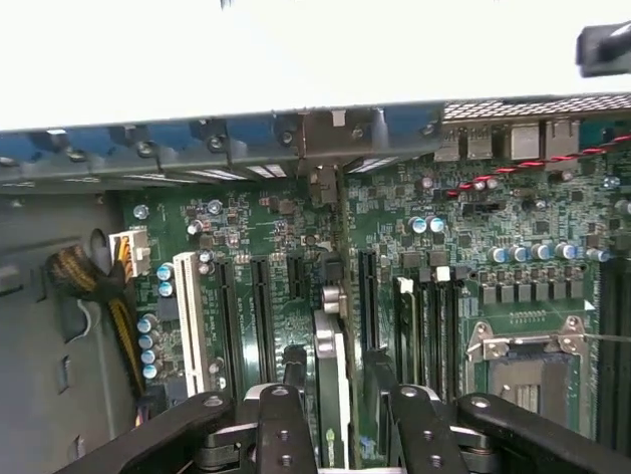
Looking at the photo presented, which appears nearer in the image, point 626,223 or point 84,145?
point 84,145

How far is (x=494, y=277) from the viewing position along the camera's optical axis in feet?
0.756

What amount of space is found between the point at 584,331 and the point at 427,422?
0.658 feet

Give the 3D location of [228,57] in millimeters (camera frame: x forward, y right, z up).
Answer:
(71, -16, 32)

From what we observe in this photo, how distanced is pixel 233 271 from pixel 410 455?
16.4 cm

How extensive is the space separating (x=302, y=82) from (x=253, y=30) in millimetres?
13

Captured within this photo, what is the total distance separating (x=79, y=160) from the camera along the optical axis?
0.112m

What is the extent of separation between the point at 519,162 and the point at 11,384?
24.9cm

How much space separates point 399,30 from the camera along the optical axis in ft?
0.236

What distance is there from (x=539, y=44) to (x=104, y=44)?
7.9 cm

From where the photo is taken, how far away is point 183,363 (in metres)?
0.230

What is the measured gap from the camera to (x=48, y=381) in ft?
0.521

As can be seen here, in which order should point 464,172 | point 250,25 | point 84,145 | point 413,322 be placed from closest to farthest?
point 250,25 → point 84,145 → point 413,322 → point 464,172

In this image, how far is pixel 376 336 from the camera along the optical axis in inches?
8.98

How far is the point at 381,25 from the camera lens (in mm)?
72

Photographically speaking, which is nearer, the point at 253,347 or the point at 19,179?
the point at 19,179

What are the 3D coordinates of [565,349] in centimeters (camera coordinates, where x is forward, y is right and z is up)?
(23.1, 14.8, -6.7)

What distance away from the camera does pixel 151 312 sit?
0.226 metres

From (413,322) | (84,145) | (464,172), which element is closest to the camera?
(84,145)

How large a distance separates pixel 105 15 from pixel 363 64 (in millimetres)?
47

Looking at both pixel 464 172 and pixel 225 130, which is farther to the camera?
pixel 464 172

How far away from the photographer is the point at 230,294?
21.8 cm

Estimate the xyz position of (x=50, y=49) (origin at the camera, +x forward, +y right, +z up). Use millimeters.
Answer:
(70, -47, 33)
